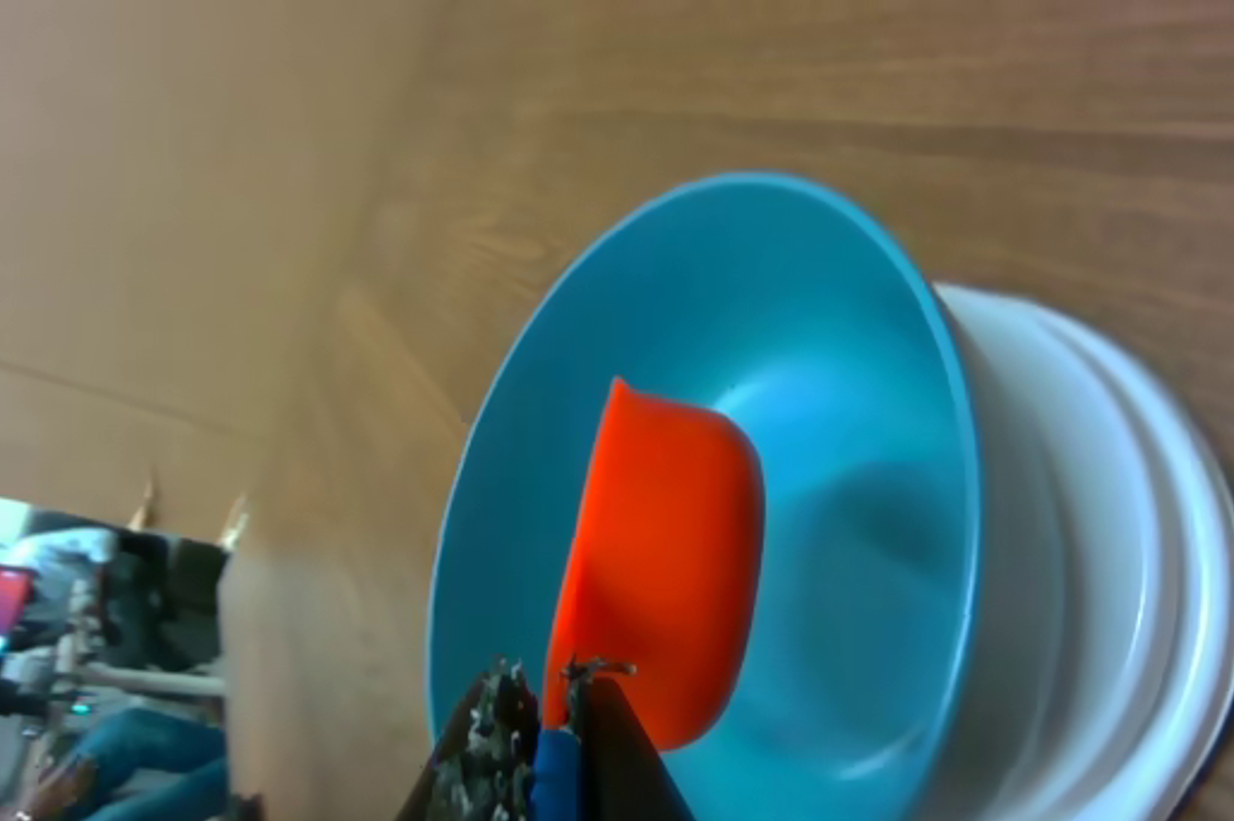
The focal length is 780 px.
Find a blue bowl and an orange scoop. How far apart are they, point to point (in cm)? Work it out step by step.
Blue bowl: at (750, 301), depth ≈ 20.5 cm
Orange scoop: at (659, 589), depth ≈ 12.3 cm
Gap in the image plane ≈ 6.8 cm
Depth gap = 20.5 − 12.3 = 8.2 cm
Total distance = √(gap in the image plane² + depth gap²) = √(6.8² + 8.2²) = 10.7 cm
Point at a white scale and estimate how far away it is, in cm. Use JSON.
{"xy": [1107, 661], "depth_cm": 14.2}
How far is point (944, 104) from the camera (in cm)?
25.8
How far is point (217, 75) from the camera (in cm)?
79.5
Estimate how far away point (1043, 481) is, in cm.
14.2
